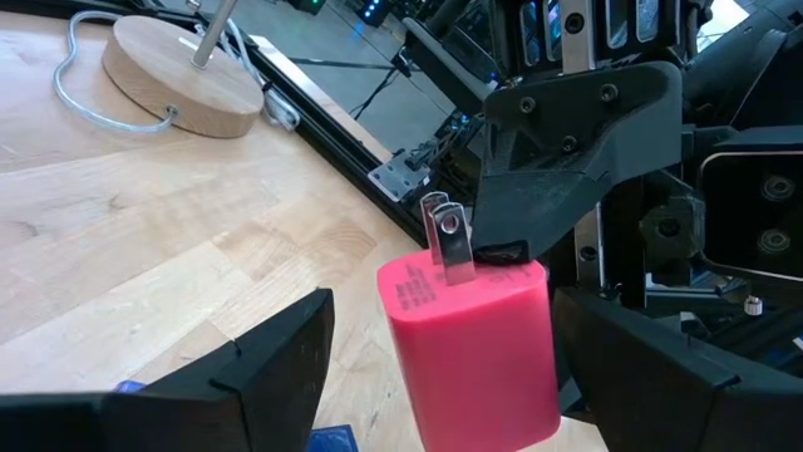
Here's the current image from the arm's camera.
<question>Euclidean distance, fingertips → the pink-red plug block? No need to be exact.</question>
<answer>around 3 cm</answer>
